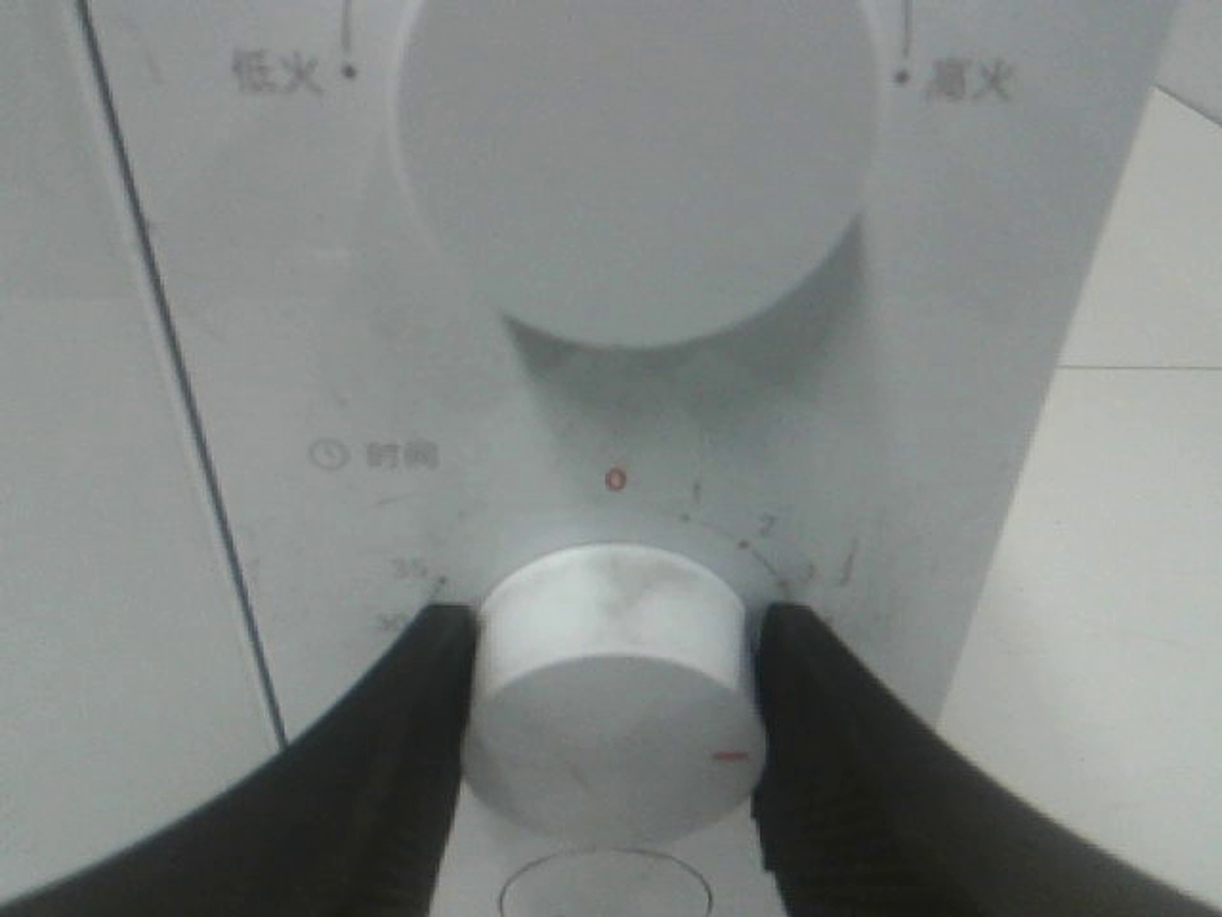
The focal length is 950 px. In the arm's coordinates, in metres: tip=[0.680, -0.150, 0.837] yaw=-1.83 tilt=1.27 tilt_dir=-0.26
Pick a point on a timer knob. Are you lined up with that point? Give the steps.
Timer knob: pixel (611, 734)
Spot straight below the gripper: (613, 671)
Gap right in the picture ≈ 0.000 m
Gap up in the picture ≈ -0.011 m
Picture right, in the arm's axes = (cos(yaw), sin(yaw)) = (cos(-1.83), sin(-1.83)) = (-0.256, -0.967)
Picture up, in the arm's axes = (-sin(yaw), cos(yaw)) = (0.967, -0.256)
Move = gap right × picture right + gap up × picture up = 0.000 × (-0.256, -0.967) + (-0.011) × (0.967, -0.256) = (-0.011, 0.003) m
Goal = tip + move = (0.680, -0.150) + (-0.011, 0.003) = (0.669, -0.147) m
Distance to move = √((-0.011)² + 0.003²) = 0.011 m
Lined up (within 0.02 m)? 0.011 < 0.02, so yes
